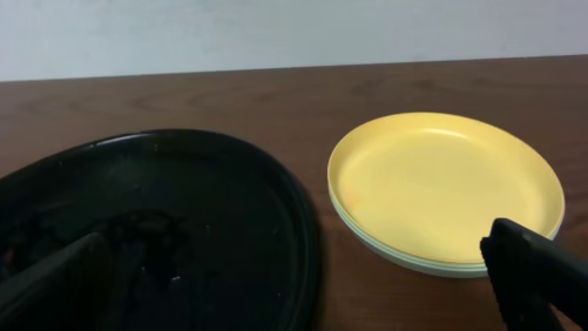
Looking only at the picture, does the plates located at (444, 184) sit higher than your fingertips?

Yes.

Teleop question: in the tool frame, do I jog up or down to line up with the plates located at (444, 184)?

Down.

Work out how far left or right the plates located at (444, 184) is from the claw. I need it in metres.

Right 0.140 metres.

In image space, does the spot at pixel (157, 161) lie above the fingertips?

Yes.

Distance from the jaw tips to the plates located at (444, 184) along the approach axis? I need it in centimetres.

21.6 centimetres.

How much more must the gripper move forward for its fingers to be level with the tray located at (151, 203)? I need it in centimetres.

22.8 centimetres.

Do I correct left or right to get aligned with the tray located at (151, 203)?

Left.

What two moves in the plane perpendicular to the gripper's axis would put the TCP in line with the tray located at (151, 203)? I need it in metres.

Left 0.133 metres / down 0.157 metres.

